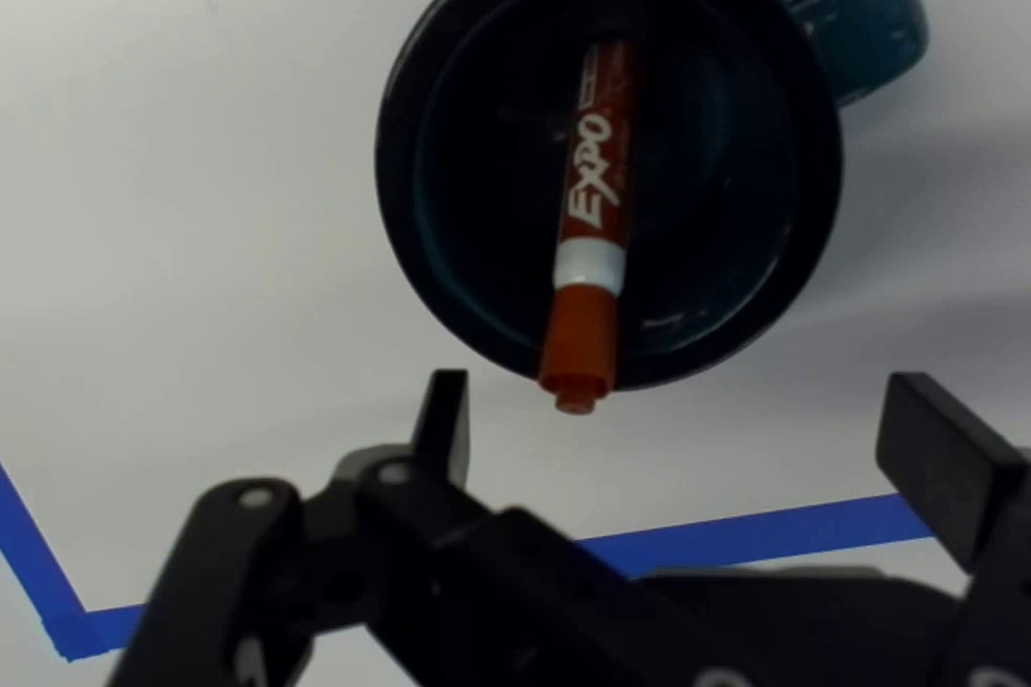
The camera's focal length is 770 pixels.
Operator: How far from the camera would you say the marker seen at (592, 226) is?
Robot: roughly 18.5 centimeters
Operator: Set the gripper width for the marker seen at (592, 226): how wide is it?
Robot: roughly 1.7 centimeters
